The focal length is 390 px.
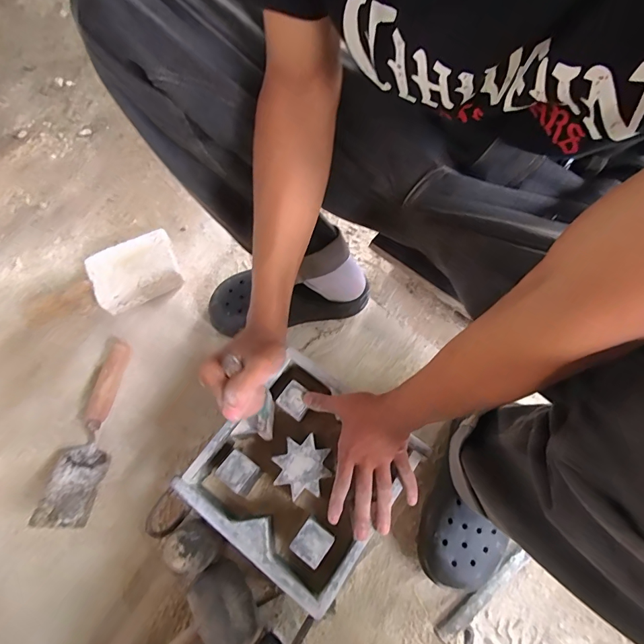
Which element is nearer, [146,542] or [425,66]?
[425,66]

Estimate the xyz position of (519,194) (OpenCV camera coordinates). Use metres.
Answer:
(0.184, -0.118, 0.350)

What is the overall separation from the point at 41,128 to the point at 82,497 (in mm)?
853

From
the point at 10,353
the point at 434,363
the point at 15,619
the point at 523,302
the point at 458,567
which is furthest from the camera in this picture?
the point at 10,353

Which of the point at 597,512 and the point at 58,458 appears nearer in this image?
the point at 597,512

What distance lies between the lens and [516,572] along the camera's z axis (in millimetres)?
551

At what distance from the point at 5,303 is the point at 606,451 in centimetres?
87.4

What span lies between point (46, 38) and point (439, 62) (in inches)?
53.87

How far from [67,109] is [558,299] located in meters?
1.168

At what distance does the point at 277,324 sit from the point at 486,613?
1.656 feet

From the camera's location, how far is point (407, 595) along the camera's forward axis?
0.549 m

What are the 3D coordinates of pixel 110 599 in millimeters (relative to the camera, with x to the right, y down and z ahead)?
(-290, 382, 557)

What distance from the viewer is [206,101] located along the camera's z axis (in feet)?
1.300

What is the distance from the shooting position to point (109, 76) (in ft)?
1.342

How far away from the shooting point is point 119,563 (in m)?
0.572

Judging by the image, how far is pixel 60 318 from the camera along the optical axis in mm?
679

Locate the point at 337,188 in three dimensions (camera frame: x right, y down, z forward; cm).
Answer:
(1.9, -15.7, 45.1)

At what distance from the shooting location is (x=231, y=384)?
0.343m

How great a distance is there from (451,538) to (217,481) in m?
0.323

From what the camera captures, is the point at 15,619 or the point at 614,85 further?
the point at 15,619

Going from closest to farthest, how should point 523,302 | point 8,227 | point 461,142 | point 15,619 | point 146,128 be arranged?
point 523,302 → point 461,142 → point 146,128 → point 15,619 → point 8,227

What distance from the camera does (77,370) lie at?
26.09 inches

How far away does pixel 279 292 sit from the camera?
39.6 cm
